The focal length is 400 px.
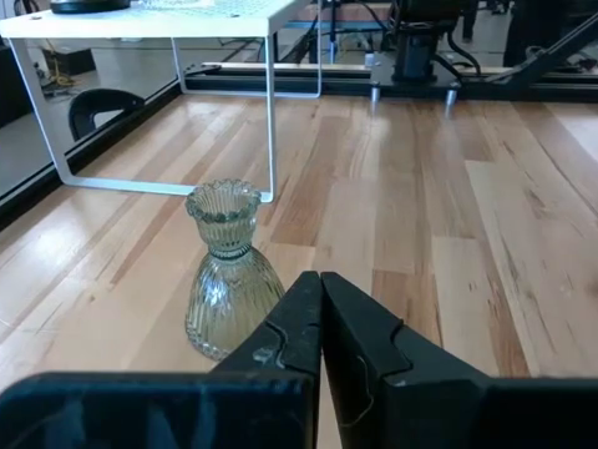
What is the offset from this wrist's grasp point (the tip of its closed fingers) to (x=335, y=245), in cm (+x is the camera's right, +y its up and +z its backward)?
(2.3, 0.4, -21.6)

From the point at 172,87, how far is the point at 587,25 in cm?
58.1

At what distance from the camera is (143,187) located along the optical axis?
1.317 ft

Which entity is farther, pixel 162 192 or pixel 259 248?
pixel 162 192

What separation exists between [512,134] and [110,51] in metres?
4.112

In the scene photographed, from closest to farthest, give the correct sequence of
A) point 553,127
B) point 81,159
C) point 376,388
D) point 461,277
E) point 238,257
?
point 376,388
point 238,257
point 461,277
point 81,159
point 553,127

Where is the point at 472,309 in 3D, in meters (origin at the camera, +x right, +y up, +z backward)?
(0.114, -0.056, -0.268)

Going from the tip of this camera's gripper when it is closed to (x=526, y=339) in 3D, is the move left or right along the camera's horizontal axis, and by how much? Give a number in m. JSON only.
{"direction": "right", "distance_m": 0.132}

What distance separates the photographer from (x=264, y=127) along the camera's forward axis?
0.529 m

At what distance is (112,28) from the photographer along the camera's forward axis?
0.311 metres

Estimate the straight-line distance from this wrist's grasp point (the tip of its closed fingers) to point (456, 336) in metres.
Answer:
0.174

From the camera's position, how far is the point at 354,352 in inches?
2.81

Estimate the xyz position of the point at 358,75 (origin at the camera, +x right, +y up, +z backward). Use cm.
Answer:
(9.4, 23.7, -64.9)

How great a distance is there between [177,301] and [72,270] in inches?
3.74

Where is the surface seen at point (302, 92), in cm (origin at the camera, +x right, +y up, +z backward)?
(0.4, 20.7, -63.8)

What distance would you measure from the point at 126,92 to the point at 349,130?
30.2cm

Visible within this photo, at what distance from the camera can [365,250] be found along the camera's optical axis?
31.9 cm

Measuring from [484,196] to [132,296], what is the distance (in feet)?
1.039

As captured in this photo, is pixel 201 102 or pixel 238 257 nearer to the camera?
pixel 238 257

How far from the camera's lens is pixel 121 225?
0.350 m

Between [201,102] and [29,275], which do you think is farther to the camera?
[201,102]

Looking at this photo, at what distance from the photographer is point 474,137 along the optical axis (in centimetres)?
49.2

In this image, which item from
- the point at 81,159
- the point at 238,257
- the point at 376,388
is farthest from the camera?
the point at 81,159

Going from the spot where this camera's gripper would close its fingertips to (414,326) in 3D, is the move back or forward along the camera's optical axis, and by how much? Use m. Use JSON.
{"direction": "forward", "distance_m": 0.146}

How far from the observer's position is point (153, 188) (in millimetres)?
399

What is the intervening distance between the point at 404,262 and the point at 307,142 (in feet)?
0.760

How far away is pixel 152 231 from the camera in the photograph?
0.343 meters
